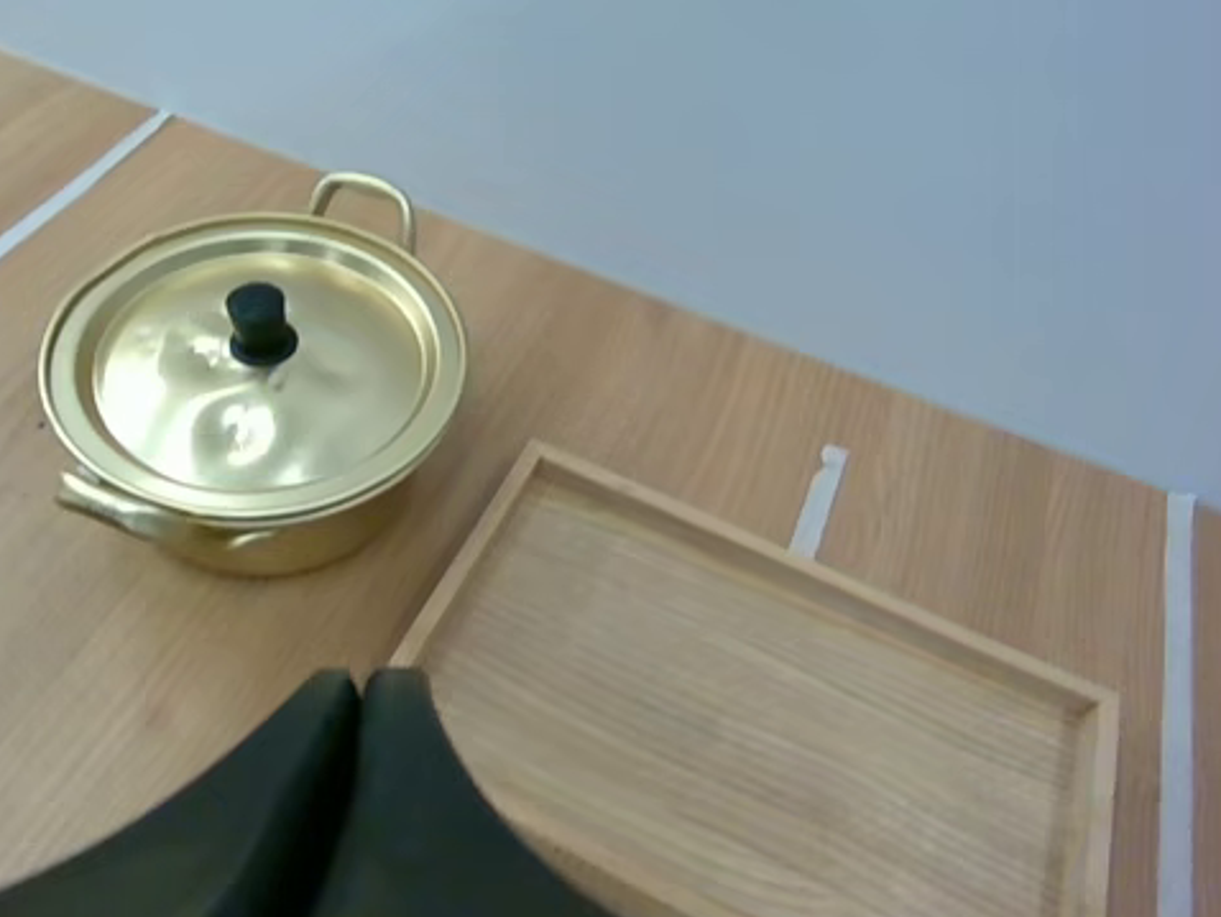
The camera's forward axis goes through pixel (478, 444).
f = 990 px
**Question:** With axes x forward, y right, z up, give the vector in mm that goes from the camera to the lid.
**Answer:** 386, -110, 22

